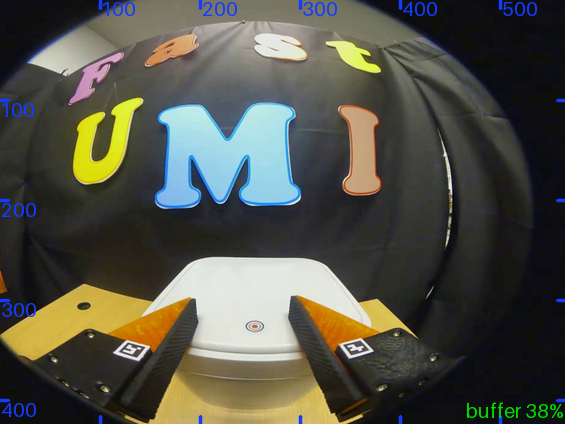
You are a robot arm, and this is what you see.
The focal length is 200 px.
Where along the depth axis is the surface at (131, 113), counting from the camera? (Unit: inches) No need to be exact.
Around 14in
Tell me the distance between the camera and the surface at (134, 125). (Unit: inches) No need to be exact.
Around 14in
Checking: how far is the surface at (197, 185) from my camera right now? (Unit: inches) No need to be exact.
Around 16in
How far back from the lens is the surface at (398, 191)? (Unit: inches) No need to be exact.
Around 20in
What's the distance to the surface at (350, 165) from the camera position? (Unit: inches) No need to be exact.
Around 19in
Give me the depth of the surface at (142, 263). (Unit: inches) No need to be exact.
Around 16in
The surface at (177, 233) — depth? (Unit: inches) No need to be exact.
Around 16in
